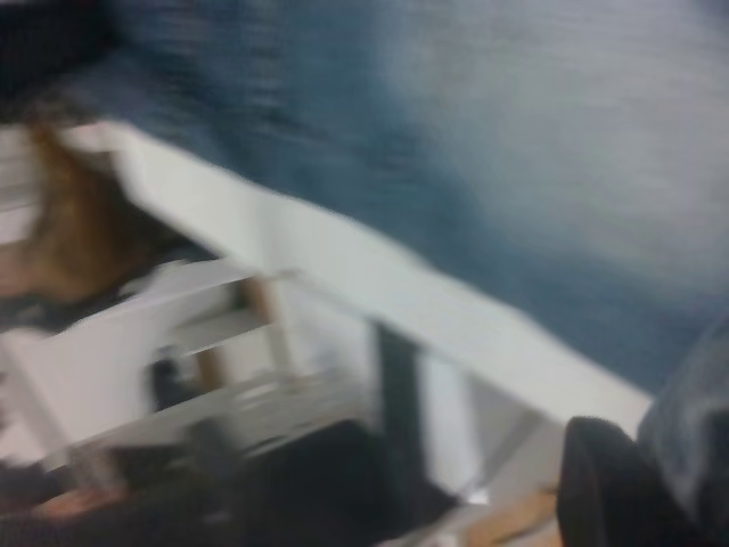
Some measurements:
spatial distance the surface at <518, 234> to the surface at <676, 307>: 0.067 meters
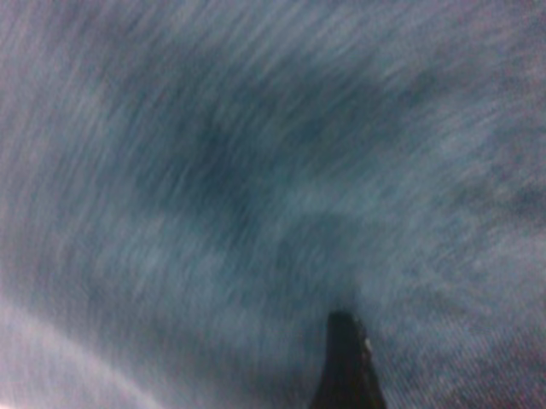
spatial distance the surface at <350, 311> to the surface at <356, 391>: 0.034 meters
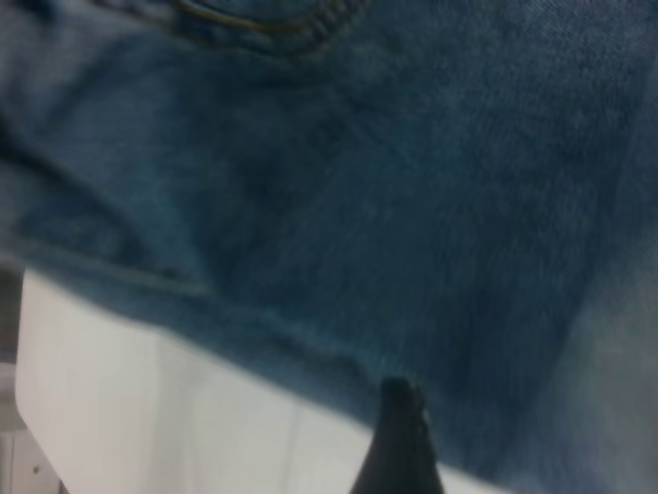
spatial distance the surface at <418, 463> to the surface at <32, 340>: 0.660 meters
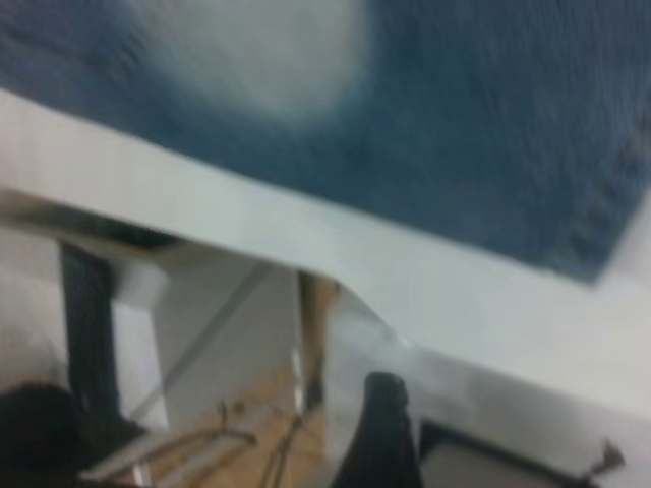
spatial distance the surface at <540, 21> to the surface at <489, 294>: 0.109 meters
